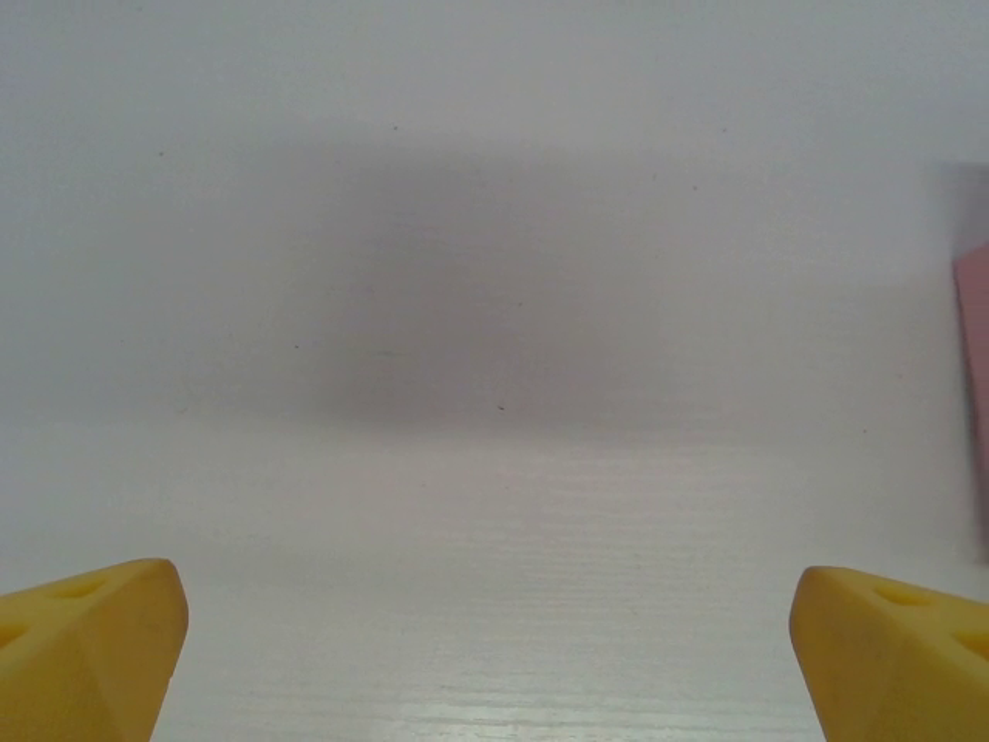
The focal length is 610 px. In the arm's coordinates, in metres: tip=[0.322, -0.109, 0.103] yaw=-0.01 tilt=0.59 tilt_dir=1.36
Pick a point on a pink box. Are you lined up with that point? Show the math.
Pink box: at (974, 356)
Going straight down, the gripper lands at: (462, 520)
Offset right in the picture ≈ 0.165 m
Offset up in the picture ≈ 0.050 m
Picture right, in the arm's axes = (cos(yaw), sin(yaw)) = (cos(-0.01), sin(-0.01)) = (1.000, -0.010)
Picture up, in the arm's axes = (-sin(yaw), cos(yaw)) = (0.010, 1.000)
Move = offset right × picture right + offset up × picture up = 0.165 × (1.000, -0.010) + 0.050 × (0.010, 1.000) = (0.166, 0.048) m
Goal = tip + move = (0.322, -0.109) + (0.166, 0.048) = (0.488, -0.061) m
Length of the move = √(0.166² + 0.048²) = 0.173 m
Lined up (within 0.02 m)? 0.173 ≥ 0.02, so no
